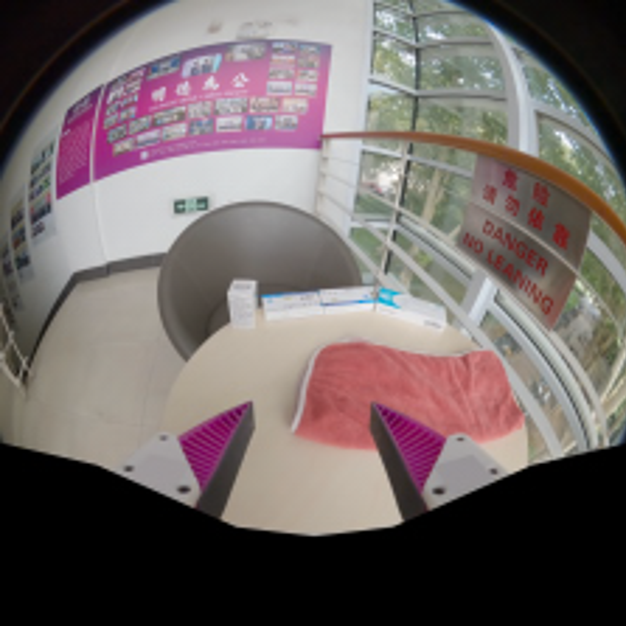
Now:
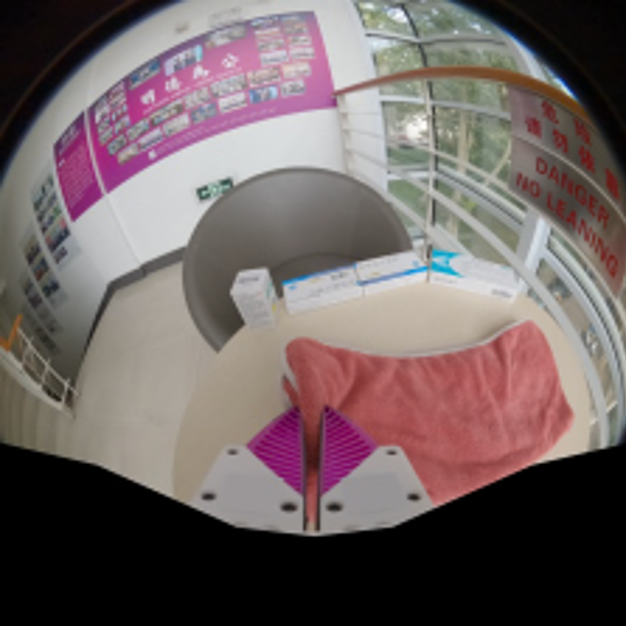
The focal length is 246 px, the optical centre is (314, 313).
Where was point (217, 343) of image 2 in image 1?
[182, 348]
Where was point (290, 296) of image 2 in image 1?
[268, 306]
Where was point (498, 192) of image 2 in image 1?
[453, 249]
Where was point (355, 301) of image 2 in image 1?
[317, 317]
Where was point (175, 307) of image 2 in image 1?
[132, 312]
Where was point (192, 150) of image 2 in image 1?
[181, 161]
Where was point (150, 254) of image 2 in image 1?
[117, 254]
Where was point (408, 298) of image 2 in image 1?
[357, 320]
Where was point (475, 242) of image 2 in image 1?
[423, 293]
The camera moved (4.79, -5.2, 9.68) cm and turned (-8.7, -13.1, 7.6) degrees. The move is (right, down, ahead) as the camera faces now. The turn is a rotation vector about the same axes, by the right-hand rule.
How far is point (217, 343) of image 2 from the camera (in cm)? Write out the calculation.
Match in image 1: (182, 348)
Lens distortion: too large to triangulate
Depth by eye ≈ 70.5 cm
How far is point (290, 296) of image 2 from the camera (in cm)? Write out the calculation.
Match in image 1: (268, 306)
Lens distortion: small
Corrected for the turn = (268, 306) rotated by (8.7, 13.1, -7.6) degrees = (321, 271)
Shift in x = 321 - 290 = 31 px
Pixels from centre = 321 - 314 = 7 px
Depth = (focal length · move right - pixels from centre · move ahead) / shift = (246 · 4.79 - 7 · 9.68) / 31 = (1178.34 - 67.76) / 31 = 1110.58 / 31 = 35.8 cm
